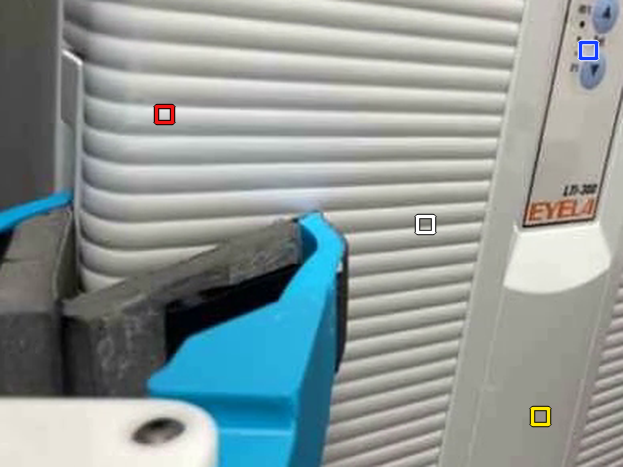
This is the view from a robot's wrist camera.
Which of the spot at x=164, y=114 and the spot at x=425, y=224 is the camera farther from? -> spot at x=425, y=224
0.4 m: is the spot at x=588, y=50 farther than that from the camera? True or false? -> False
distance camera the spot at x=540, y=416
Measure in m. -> 0.282
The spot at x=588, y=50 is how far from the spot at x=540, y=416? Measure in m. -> 0.142
